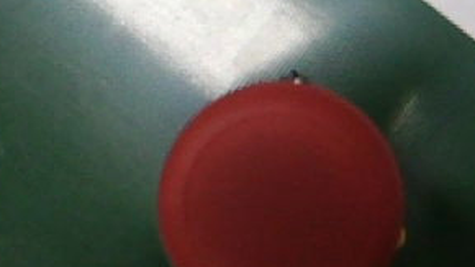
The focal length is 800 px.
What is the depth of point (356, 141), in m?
0.138
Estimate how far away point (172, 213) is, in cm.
14.1
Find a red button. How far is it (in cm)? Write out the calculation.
Pixel: (280, 195)
Edge pixels: (164, 245), (397, 167)
Size in the image = sqrt((397 - 164)**2 + (245 - 167)**2) = 246 px
Real size ~ 4.3 cm
Distance from the camera = focal length * real size / size in the image = 800 * 4.3 / 246 = 14.0 cm
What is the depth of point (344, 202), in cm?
13.7
